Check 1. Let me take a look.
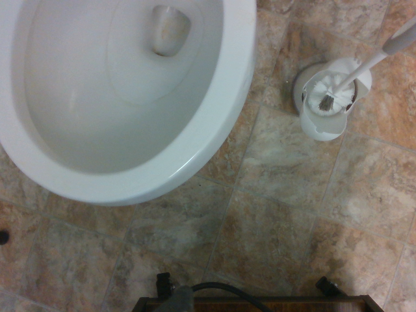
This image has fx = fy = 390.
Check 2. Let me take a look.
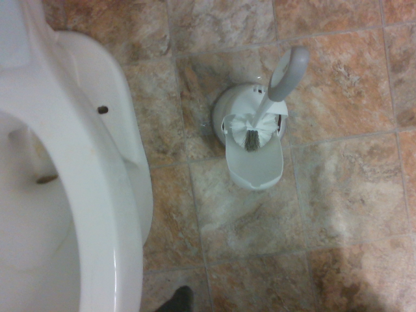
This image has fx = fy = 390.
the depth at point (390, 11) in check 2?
0.711 m.

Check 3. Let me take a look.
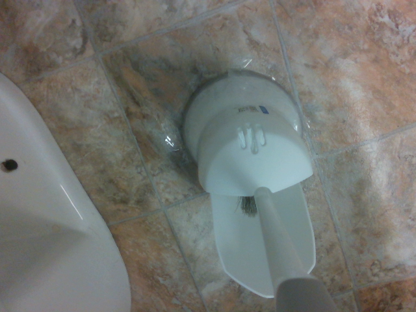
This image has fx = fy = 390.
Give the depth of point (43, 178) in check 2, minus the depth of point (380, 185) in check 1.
-0.205 m.

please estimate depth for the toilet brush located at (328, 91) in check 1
0.744 m.

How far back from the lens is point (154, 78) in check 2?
0.732 m.

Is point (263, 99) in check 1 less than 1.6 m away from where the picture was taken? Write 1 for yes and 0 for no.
1

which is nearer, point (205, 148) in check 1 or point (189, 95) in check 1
Point (205, 148) in check 1.

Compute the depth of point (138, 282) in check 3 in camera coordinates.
0.521 m.

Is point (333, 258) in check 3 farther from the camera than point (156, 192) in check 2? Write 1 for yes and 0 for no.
0

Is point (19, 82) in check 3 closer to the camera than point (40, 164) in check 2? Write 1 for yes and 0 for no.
1

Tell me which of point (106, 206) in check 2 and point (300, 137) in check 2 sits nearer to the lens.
Point (106, 206) in check 2.

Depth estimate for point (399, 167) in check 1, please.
0.844 m.

